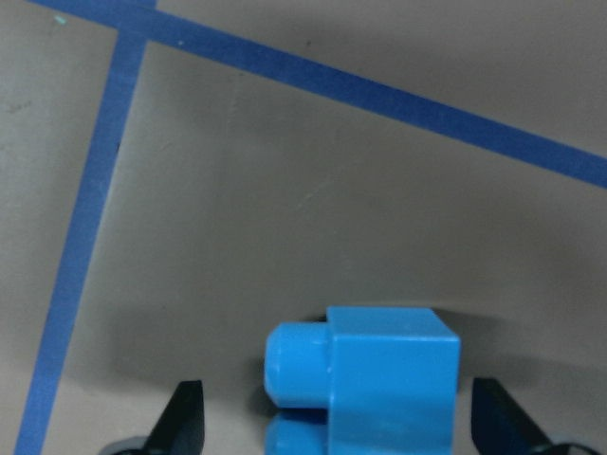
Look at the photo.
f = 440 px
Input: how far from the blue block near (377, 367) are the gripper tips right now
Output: 38 millimeters from the fingertips.
